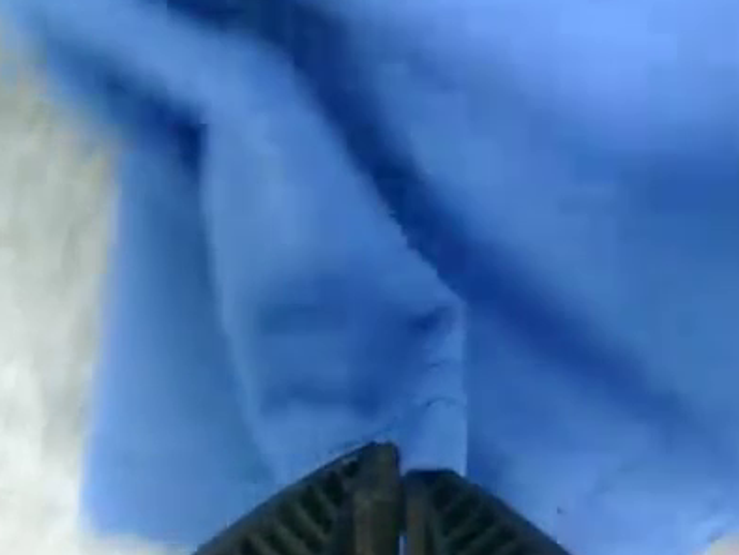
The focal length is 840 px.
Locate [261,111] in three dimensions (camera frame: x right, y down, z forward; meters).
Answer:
(-0.016, -0.025, 0.132)

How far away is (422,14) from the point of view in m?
0.127

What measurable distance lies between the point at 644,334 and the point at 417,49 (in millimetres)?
59

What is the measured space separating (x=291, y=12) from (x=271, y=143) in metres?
0.019

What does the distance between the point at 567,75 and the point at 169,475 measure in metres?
0.099

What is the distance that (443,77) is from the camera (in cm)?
13.1

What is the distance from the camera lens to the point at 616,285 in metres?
0.137

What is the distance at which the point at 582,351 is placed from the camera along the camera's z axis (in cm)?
14.2

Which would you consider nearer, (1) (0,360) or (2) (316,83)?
(2) (316,83)

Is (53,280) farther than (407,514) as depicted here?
Yes

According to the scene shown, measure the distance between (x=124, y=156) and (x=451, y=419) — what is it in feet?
0.223

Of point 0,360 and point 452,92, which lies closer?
point 452,92

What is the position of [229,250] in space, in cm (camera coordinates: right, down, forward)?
(-2.2, -0.4, 13.8)

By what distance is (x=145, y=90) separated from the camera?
0.135m

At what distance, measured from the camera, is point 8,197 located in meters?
0.149

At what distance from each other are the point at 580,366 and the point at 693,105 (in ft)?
0.152

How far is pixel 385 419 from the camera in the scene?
0.144 metres

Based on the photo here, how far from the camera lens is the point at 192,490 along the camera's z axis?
0.158 meters

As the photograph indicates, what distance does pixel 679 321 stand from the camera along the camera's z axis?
0.138m

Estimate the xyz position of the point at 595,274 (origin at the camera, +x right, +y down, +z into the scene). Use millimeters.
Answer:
(37, -1, 137)

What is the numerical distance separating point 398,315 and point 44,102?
0.065 meters
